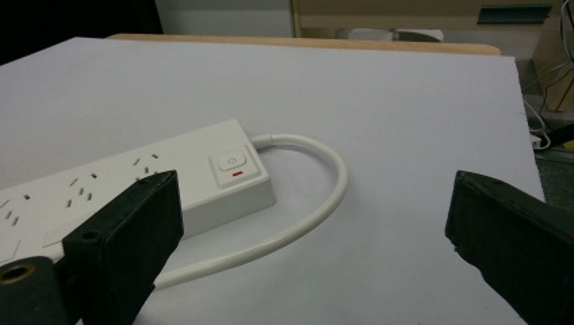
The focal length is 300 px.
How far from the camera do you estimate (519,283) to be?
0.218ft

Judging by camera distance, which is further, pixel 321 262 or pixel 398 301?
pixel 321 262

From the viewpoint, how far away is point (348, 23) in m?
1.382

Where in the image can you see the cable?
(333,205)

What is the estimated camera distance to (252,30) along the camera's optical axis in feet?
5.041

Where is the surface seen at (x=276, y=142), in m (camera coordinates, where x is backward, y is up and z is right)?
(-0.247, 0.016, -0.008)

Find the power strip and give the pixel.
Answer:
(122,183)

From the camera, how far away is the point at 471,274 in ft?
0.488

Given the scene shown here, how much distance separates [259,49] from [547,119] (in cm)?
142.9

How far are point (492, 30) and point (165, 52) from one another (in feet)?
4.248

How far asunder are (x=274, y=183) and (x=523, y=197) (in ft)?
0.531

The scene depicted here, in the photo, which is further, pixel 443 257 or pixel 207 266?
pixel 443 257

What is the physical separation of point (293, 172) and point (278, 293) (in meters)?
0.094

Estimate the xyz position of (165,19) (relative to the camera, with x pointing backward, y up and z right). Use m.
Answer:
(-1.657, 0.808, -0.683)

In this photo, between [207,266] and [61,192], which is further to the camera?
[61,192]

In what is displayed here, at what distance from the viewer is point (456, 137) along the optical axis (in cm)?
23.3

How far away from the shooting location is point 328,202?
14.8 centimetres

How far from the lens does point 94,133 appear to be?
310 millimetres

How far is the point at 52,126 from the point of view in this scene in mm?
333
